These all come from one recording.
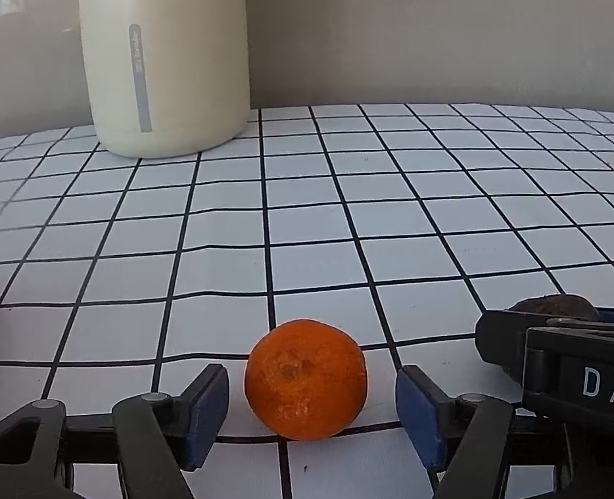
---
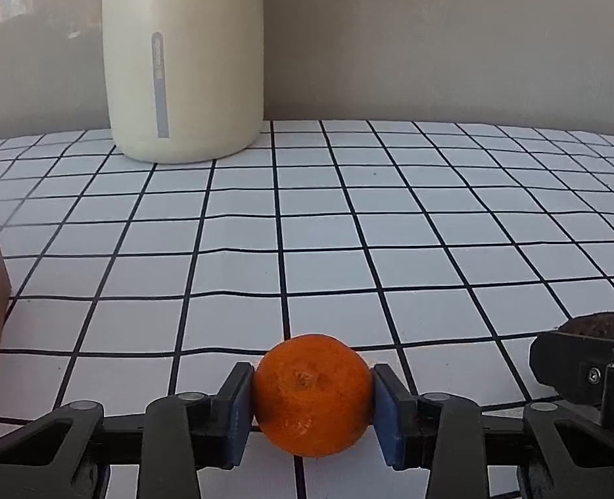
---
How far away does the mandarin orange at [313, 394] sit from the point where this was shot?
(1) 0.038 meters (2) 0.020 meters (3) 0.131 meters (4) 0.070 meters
3

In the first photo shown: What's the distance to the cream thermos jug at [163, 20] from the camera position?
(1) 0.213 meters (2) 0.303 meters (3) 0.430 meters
2

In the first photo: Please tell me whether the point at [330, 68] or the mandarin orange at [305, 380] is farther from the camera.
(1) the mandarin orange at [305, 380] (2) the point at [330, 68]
2

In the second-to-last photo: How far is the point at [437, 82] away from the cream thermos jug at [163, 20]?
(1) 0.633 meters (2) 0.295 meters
2

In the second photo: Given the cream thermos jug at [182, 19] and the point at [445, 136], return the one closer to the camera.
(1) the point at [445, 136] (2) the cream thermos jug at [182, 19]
2

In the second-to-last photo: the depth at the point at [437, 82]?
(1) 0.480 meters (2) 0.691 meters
1

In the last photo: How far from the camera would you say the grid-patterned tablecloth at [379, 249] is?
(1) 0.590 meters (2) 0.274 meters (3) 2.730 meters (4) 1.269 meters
2

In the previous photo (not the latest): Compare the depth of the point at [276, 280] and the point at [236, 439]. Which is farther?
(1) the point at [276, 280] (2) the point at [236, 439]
1

